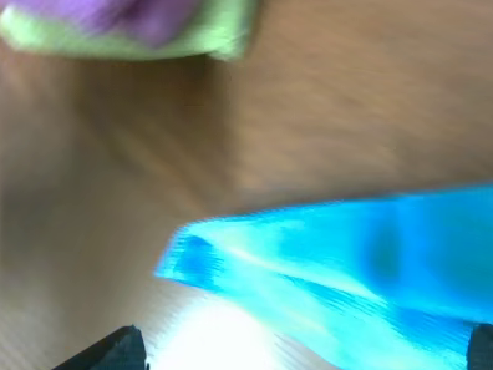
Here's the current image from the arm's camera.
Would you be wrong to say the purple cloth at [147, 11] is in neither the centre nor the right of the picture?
No.

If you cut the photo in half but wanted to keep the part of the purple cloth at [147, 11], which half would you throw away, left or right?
Right.

